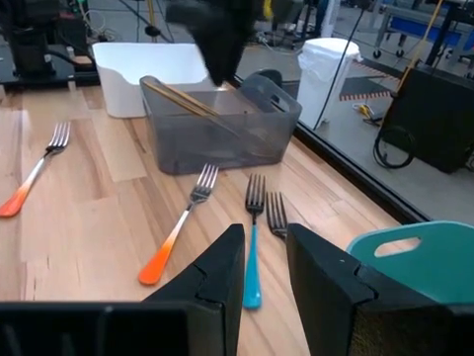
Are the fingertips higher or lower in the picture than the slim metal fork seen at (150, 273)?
higher
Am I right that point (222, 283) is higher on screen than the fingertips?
no
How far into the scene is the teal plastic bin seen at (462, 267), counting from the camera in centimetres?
26.8 cm
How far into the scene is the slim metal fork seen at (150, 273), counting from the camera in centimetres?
27.9 cm
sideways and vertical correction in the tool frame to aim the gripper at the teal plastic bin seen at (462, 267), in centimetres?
right: 17.8 cm / down: 10.8 cm
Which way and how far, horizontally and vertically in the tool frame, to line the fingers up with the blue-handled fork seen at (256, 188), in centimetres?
right: 0.9 cm / down: 9.4 cm
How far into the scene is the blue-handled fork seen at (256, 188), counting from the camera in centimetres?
39.9 cm
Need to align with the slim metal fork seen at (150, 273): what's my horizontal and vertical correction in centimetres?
left: 8.9 cm / down: 11.9 cm
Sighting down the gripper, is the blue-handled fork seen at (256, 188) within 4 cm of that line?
no
